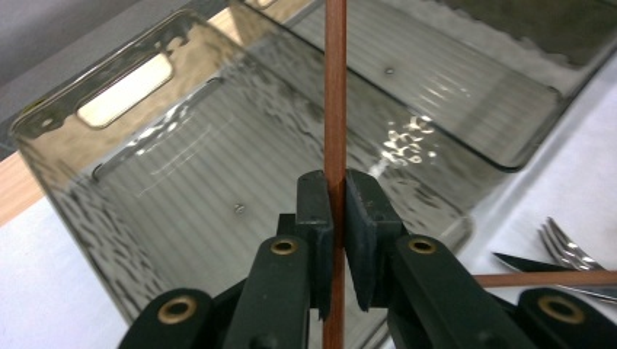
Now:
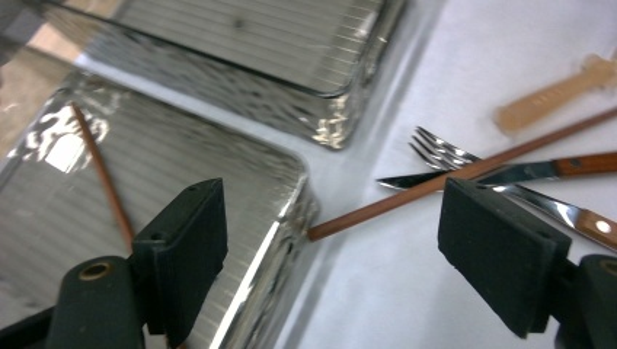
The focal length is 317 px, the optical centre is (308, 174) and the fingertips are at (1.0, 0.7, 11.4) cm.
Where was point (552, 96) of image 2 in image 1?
out of view
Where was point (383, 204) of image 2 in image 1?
[500, 278]
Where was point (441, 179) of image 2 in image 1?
[563, 276]
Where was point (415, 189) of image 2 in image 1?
[535, 275]
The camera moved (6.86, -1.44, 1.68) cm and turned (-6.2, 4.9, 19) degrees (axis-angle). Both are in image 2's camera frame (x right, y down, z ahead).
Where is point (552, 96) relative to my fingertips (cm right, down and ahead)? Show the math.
In image 1: out of view, so can't triangulate
Depth: about 20.3 cm
Right of the camera: about 15.8 cm
Down from the camera: about -5.1 cm
From the fingertips = (right, down, depth) - fingertips = (15.8, -5.1, 20.3) - (1.0, 0.7, 11.4) = (14.8, -5.8, 8.9) cm
Between the fingers? no
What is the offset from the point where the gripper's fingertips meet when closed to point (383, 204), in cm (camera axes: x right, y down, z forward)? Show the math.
In image 1: (500, 278)
Lens distortion: small
Without the rotation = (500, 278) rotated by (6.2, -4.9, -19) degrees = (478, 179)
Shift in x = 478 - 383 = 95 px
Pixels from centre = 478 - 308 = 170 px
Depth = (focal length * move right - pixels from centre * move ahead) / shift = (317 * 6.86 - 170 * 1.68) / 95 = (2174.62 - 285.6) / 95 = 1889.02 / 95 = 19.9 cm
Right of the camera = (x - centre x) * depth / focal length = (383 - 308) * 19.9 / 317 = 4.7 cm
Down from the camera = (y - centre y) * depth / focal length = (204 - 174) * 19.9 / 317 = 1.9 cm
From the fingertips = (right, down, depth) - fingertips = (4.7, 1.9, 19.9) - (1.0, 0.7, 11.4) = (3.7, 1.2, 8.5) cm
Between the fingers? no
